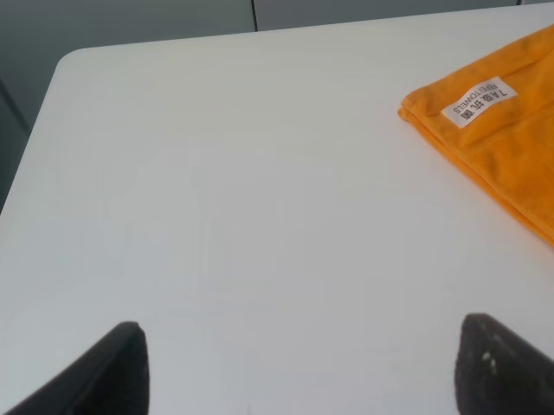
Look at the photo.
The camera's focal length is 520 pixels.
Input: How far does point (193, 251) lie from the point of view of this shot in millimeters? Leave out the unit.
Output: 454
Input: I'd like the distance from the camera to point (536, 132). (Unit: millimeters) Leave out the unit.
Output: 484
Input: I'm trying to figure out if the table near (217, 217) or point (376, 355) is closer to the camera. Which?
Output: point (376, 355)
Input: Tell me the distance between the camera and point (118, 142). (Unit: millimeters) Leave out the unit.
Output: 551
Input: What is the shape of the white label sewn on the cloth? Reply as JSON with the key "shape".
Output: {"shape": "rectangle"}
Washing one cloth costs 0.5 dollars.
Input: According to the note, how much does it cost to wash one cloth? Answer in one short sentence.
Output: It costs 0.5 dollars.
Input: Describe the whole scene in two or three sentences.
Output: A plain white tabletop fills most of the view, with an orange cloth bearing a white label lying at its right side. Two dark, blurry gripper tips show at the bottom corners. The rest of the tabletop is empty.
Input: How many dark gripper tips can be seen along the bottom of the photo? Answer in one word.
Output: Two
